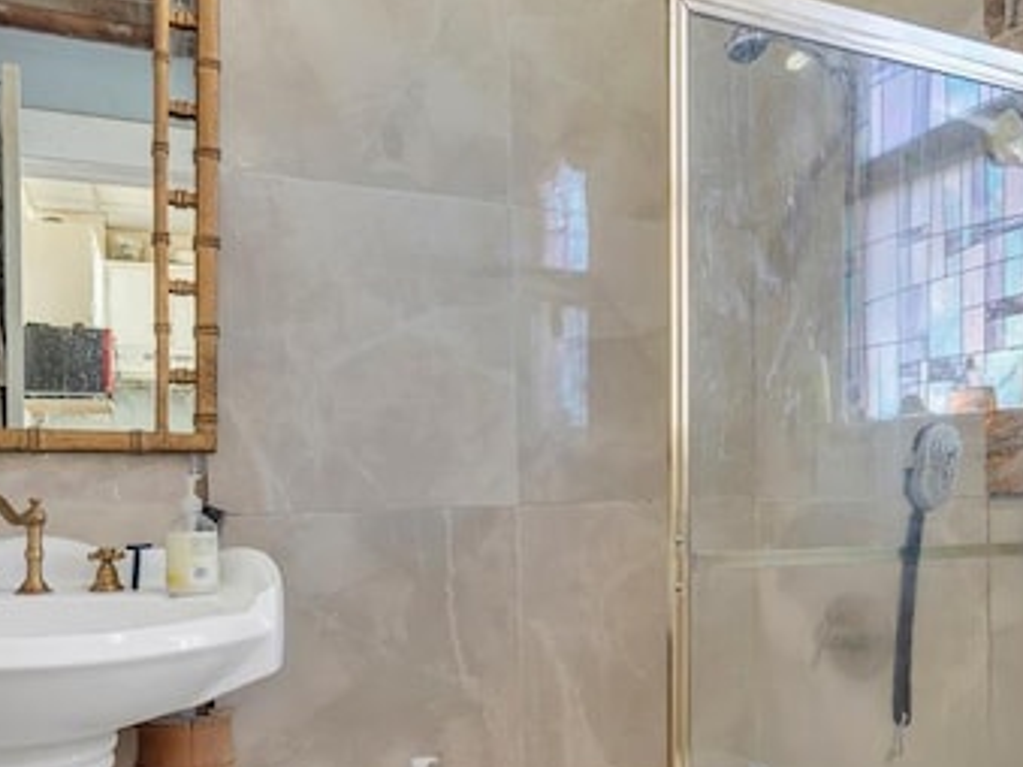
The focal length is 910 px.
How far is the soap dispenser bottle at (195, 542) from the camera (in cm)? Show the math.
Edges: (193, 473), (193, 595)
Actual size ≈ 19.2 cm
Size in the image = 595 − 473 = 122 px
Depth = focal length × actual size ÷ size in the image = 910 × 19.2 ÷ 122 = 143.2 cm
